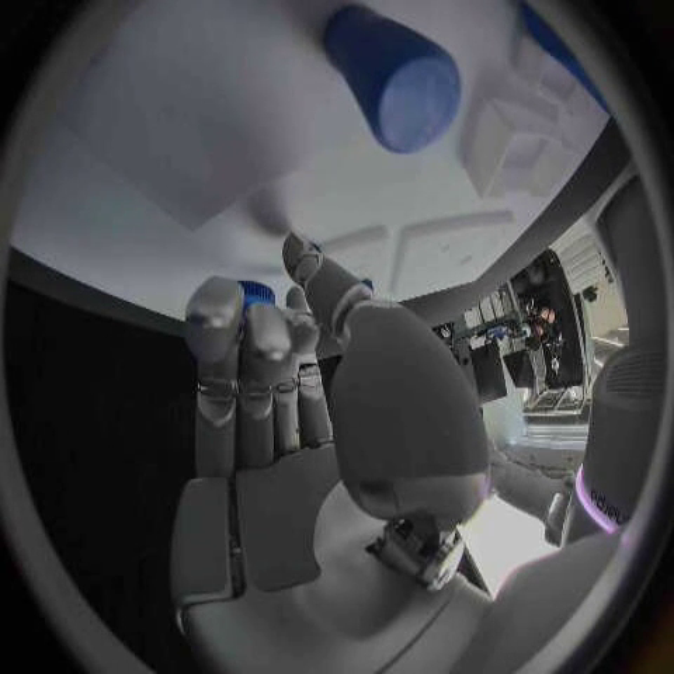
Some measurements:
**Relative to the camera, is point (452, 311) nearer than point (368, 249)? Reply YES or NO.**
NO

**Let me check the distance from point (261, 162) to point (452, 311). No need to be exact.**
about 21 inches

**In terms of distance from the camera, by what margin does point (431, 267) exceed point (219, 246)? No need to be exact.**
about 3 inches

